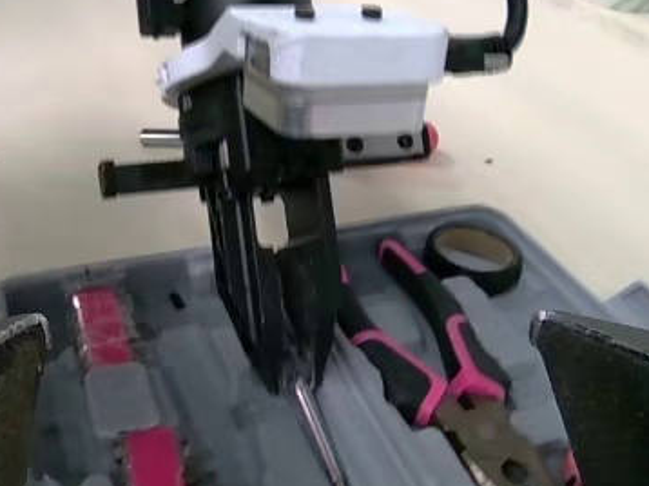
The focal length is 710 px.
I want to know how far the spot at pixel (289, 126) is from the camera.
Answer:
179 mm
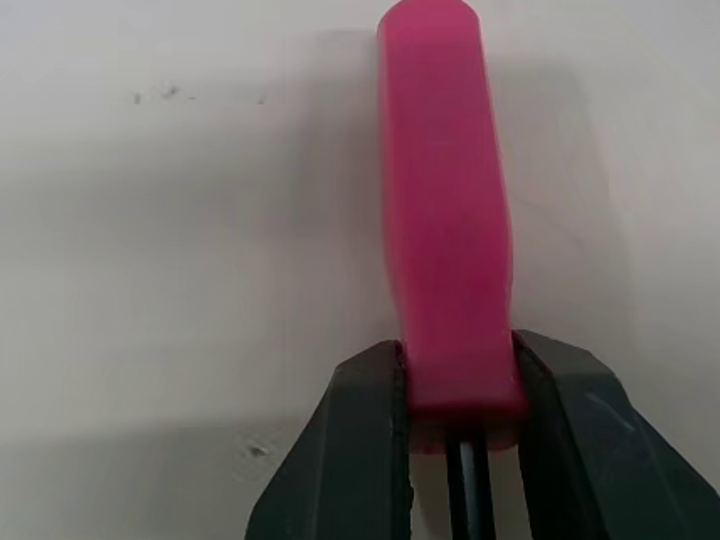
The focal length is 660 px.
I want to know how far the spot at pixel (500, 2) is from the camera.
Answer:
140 mm
